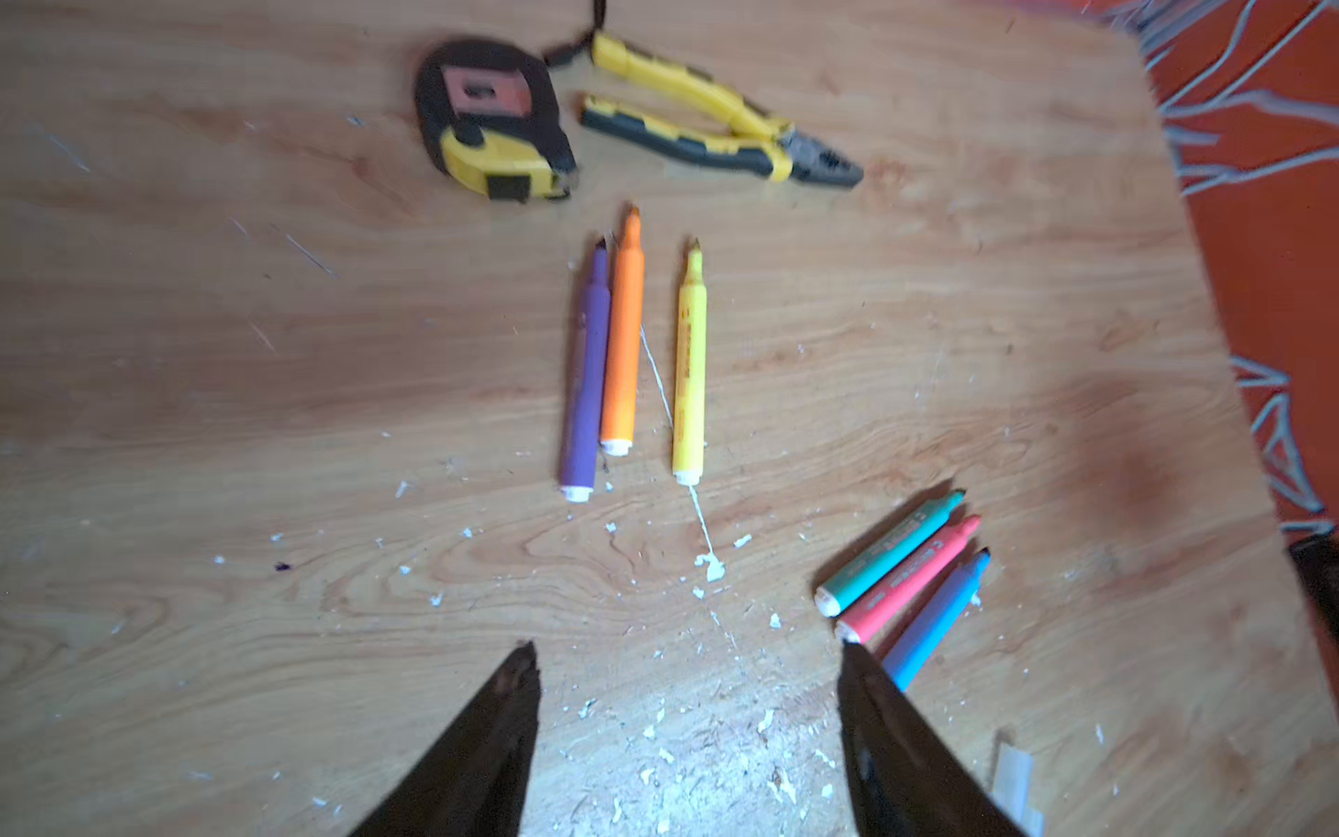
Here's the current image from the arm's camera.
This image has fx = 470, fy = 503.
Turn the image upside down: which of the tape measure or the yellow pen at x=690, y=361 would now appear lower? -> The tape measure.
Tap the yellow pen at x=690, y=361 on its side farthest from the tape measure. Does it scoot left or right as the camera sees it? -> Left.
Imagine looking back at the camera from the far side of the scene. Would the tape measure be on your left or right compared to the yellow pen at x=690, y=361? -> Right.
